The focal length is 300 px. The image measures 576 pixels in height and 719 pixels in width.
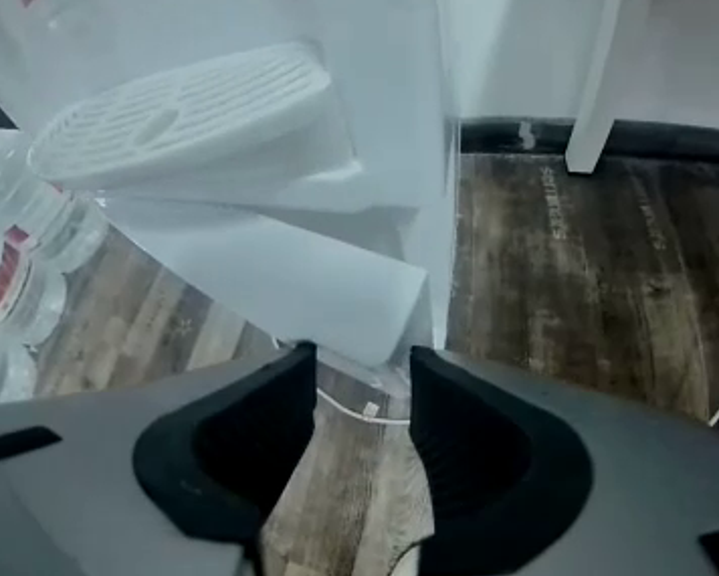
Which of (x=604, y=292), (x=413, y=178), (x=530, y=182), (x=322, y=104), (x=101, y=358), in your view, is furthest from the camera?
(x=101, y=358)

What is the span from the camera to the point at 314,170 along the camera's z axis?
95 mm

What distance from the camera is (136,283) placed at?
0.68 m

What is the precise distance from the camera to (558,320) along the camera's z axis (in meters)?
0.44

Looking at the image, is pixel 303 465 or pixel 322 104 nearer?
pixel 322 104

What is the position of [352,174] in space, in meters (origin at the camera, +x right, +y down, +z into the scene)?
(-0.002, -0.038, 0.098)

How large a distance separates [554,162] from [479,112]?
201 mm

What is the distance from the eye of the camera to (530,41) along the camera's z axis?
34.8cm

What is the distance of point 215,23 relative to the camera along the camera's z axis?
0.07 metres

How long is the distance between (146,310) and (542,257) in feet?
2.72

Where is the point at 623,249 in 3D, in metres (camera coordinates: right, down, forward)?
(0.469, -0.041, 0.446)

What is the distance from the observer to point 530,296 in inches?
18.38

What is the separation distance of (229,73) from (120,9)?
6.7 centimetres

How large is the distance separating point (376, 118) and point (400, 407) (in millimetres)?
443

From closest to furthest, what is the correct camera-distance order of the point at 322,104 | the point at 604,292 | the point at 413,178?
the point at 322,104 → the point at 413,178 → the point at 604,292

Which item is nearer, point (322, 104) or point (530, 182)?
point (322, 104)

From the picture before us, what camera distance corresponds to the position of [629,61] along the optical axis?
0.28 m

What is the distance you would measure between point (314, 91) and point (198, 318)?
2.060 feet

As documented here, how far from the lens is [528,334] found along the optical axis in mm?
448

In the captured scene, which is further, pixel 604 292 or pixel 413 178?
pixel 604 292

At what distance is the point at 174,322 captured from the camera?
0.61 metres

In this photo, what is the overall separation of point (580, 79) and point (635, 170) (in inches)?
9.99

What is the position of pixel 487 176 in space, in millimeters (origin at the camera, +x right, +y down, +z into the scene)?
(268, -218, 569)
